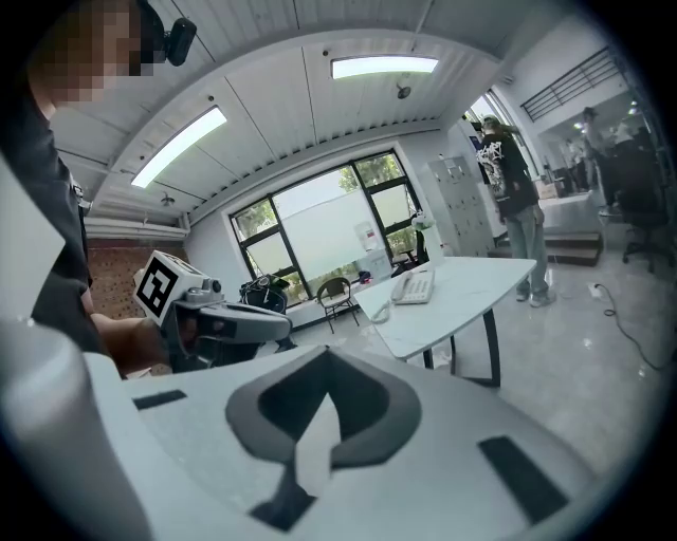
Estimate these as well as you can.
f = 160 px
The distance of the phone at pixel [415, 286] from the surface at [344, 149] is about two hundred eighty-five centimetres.
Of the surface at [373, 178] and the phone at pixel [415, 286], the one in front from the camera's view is the phone at pixel [415, 286].
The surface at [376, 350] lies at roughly one hundred forty-seven centimetres from the camera.
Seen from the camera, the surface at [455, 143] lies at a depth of two hundred thirty-nine centimetres.
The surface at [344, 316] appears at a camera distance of two hundred sixty-three centimetres.
